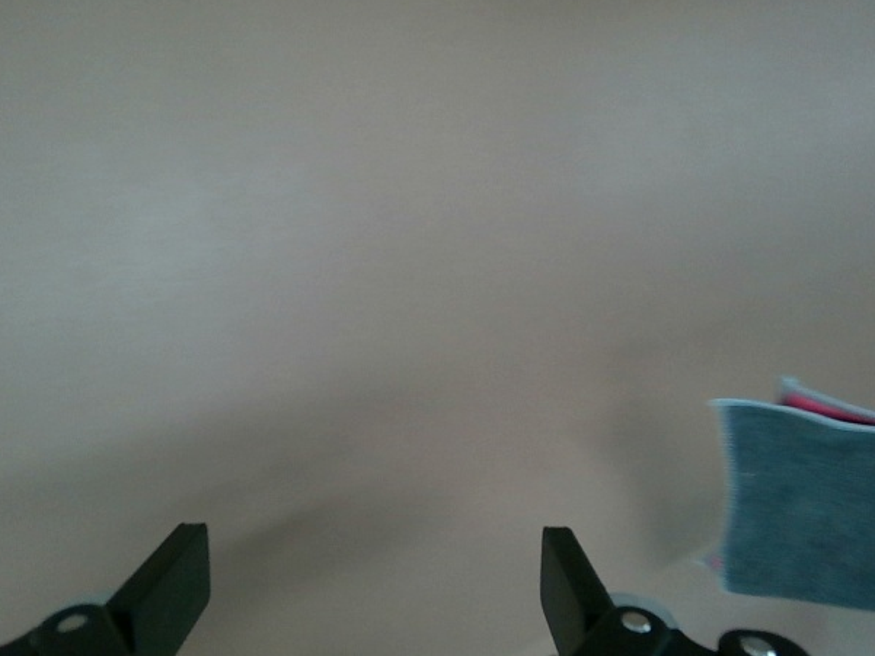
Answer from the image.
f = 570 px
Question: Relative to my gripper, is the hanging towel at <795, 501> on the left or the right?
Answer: right

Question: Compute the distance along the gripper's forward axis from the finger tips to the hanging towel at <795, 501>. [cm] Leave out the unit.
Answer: 17.2

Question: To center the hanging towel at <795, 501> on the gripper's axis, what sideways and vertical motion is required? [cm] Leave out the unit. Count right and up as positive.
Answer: 24.3, -6.1

